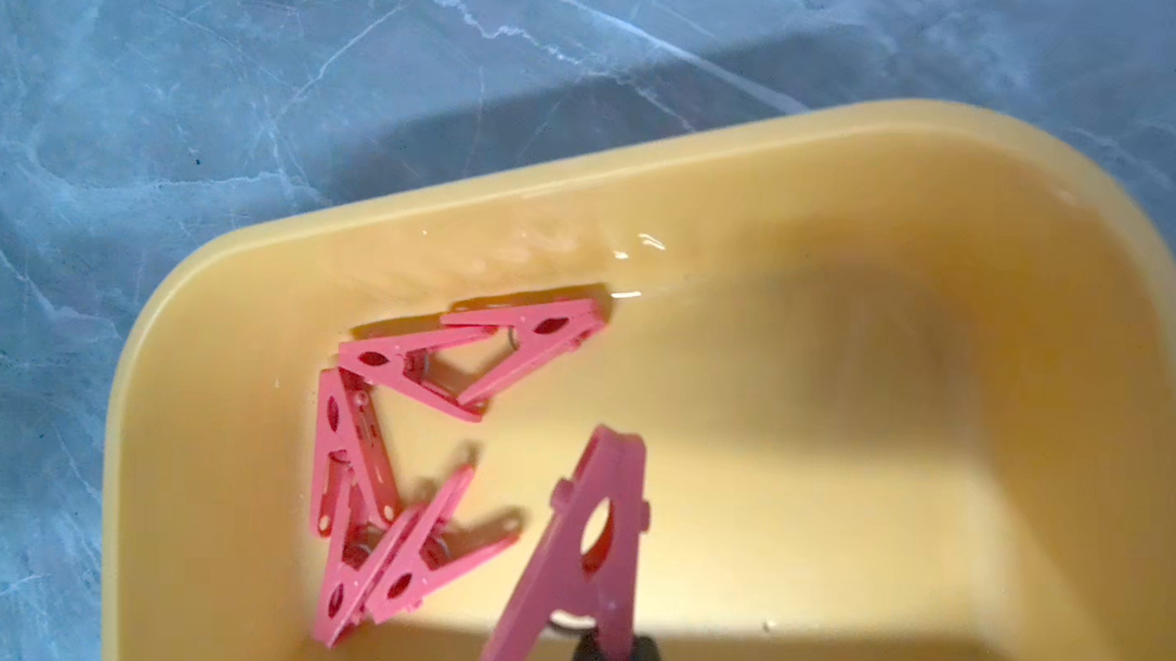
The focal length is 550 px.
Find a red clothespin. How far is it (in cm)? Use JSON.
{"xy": [351, 447], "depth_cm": 18.6}
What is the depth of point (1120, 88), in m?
0.15
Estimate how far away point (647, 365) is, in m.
0.18
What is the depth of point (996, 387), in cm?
14.9
